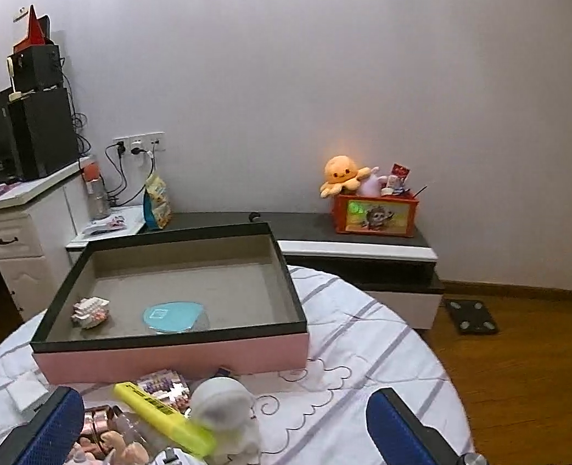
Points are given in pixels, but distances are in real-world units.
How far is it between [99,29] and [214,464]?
166.0cm

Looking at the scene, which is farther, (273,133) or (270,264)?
(273,133)

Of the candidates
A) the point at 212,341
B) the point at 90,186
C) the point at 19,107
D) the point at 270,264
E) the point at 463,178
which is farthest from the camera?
the point at 463,178

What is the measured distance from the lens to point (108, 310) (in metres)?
0.368

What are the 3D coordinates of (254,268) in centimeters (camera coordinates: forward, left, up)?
(49.2, 4.6, -5.3)

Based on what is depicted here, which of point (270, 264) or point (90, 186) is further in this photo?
point (90, 186)

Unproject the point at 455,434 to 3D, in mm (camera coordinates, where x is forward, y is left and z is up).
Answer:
(245, -168, -172)

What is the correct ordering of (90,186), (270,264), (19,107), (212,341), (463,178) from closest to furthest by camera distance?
(212,341), (270,264), (19,107), (90,186), (463,178)

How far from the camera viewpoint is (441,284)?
1259mm

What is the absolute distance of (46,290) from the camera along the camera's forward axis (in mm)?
1113

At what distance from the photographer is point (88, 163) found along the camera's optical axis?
1350 millimetres

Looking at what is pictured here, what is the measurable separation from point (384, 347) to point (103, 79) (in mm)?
1545

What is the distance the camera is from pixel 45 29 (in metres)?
1.012

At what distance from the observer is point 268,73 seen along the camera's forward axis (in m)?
1.304

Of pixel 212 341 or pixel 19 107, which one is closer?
pixel 212 341

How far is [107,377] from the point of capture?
11.15 inches

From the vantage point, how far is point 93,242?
0.457 metres

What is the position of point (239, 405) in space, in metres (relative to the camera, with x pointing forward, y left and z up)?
(0.224, 0.032, -0.126)

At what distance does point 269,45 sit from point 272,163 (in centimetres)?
52.1

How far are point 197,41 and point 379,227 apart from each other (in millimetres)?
1061

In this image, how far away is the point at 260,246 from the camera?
511 mm

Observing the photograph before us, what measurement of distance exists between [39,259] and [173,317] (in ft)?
3.569

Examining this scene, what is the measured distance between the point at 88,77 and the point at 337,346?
156.7cm
